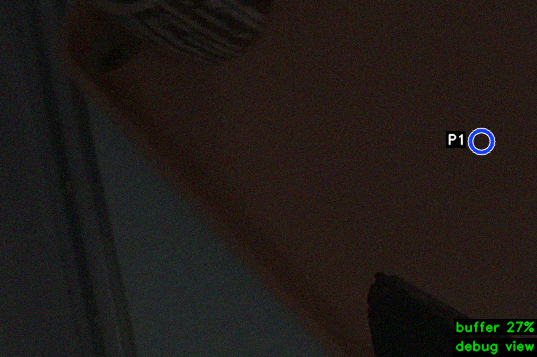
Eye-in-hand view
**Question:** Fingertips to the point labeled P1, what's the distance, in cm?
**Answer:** It's 19.9 cm.

